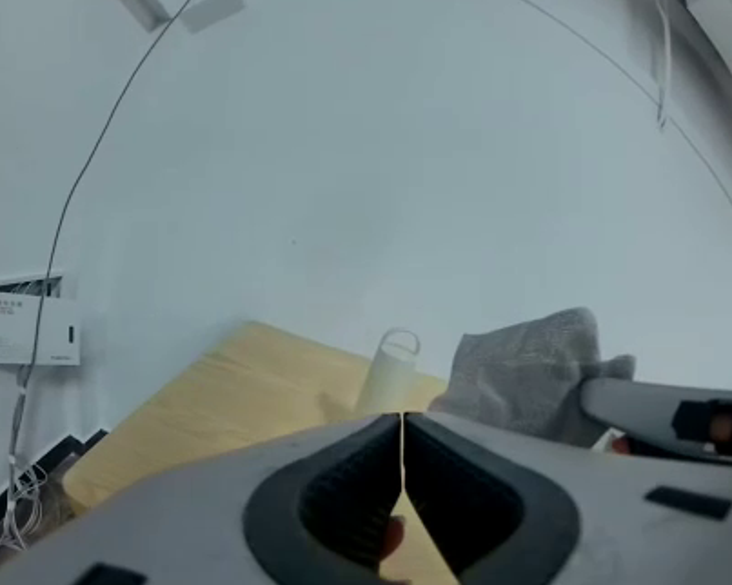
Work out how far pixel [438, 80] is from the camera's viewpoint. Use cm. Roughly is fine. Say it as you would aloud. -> sixty-five centimetres
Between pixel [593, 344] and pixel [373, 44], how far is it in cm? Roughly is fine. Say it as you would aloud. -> ninety-two centimetres
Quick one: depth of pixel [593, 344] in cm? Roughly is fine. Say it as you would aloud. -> thirteen centimetres
